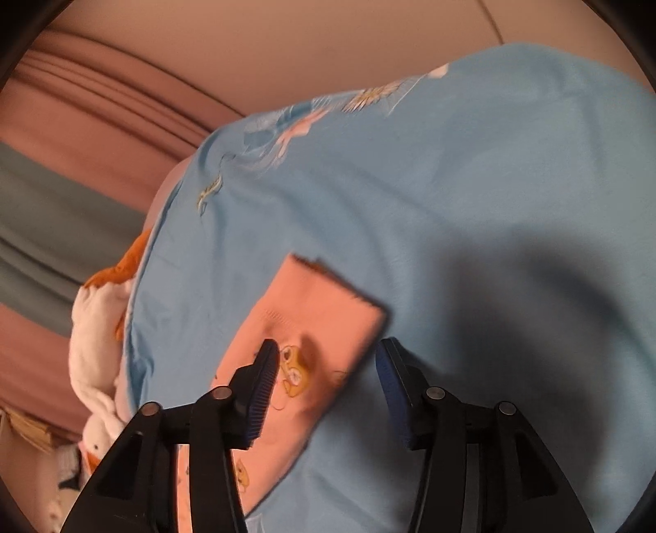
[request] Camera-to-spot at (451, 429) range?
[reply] The depth is 5.4cm.
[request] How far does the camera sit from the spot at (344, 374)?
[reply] Roughly 11.0cm from the viewpoint.
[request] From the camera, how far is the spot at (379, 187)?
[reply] Roughly 12.8cm.
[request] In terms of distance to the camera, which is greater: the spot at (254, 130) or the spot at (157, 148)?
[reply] The spot at (157, 148), it's more distant.
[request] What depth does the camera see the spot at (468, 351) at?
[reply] 8.1cm from the camera.
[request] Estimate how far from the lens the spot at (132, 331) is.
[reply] That's 40.2cm.
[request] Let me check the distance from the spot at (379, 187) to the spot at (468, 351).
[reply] ~9.3cm
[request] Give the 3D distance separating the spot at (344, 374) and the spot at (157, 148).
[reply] 129.0cm or so.
